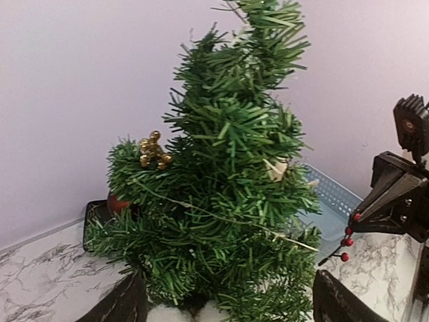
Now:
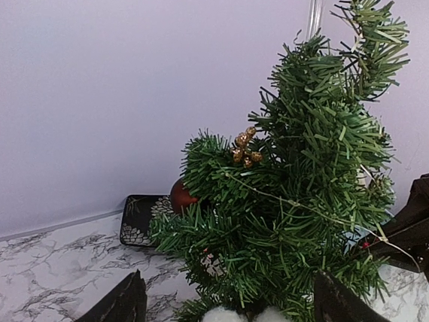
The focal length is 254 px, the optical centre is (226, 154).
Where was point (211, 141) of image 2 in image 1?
[127, 148]
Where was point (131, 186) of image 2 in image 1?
[88, 194]
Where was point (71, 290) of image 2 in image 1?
[43, 303]
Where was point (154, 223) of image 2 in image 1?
[88, 230]
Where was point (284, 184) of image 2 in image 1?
[196, 183]
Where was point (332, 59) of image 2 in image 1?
[228, 53]
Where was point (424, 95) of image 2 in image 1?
[374, 71]
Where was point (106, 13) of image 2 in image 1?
[45, 25]
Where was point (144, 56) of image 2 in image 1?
[86, 63]
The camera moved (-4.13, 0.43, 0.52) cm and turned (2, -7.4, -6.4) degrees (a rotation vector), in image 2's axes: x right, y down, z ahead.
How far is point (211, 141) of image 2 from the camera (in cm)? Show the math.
In image 1: (127, 148)
Lens distortion: too large to triangulate
Depth by eye ~ 20.3 cm
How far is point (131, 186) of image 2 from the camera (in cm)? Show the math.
In image 1: (88, 194)
Lens distortion: too large to triangulate
Depth by eye ~ 63.7 cm
